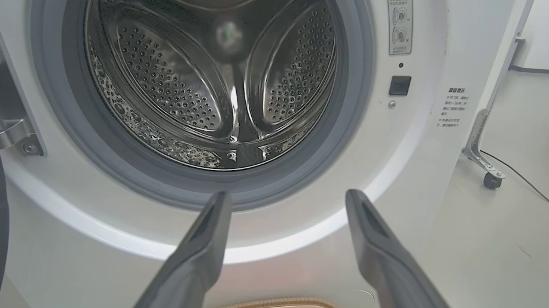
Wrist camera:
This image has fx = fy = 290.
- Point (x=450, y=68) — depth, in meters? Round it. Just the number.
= 0.29
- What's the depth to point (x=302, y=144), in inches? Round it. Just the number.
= 14
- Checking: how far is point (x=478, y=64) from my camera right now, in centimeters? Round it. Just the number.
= 29
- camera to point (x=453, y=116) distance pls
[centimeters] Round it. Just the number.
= 32
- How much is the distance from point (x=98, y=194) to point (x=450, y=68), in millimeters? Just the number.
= 419
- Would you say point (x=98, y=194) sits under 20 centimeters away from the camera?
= No.
